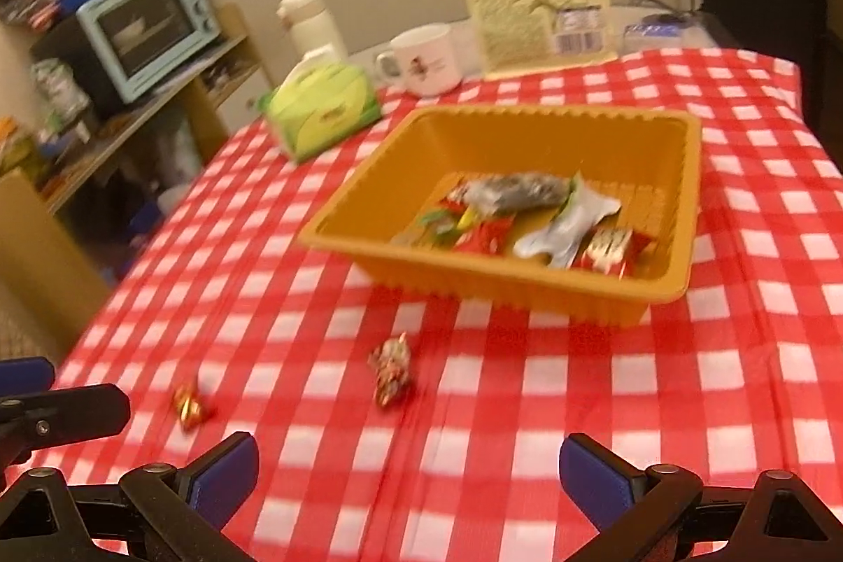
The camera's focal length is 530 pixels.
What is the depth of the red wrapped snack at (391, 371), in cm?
36.4
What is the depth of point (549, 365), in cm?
32.4
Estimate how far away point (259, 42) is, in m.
1.400
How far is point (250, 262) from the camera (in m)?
0.511
